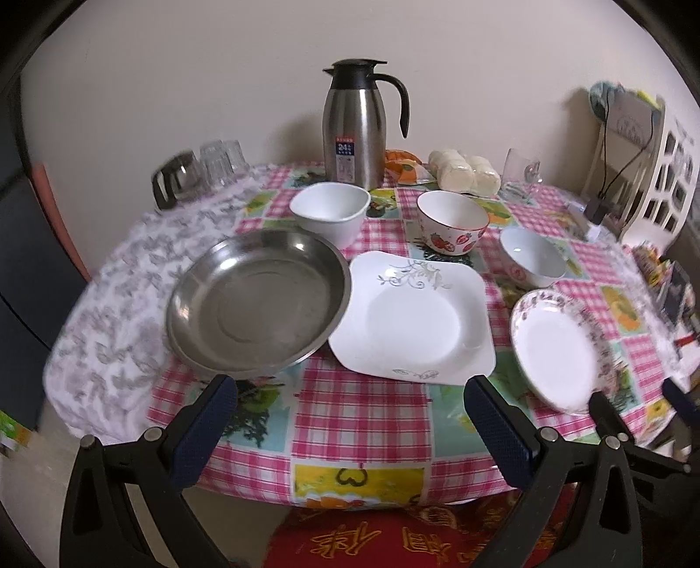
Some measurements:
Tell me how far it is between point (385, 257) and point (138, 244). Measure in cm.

51.5

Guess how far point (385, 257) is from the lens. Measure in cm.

33.7

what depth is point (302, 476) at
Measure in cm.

19.6

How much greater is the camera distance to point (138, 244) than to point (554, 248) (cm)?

11.9

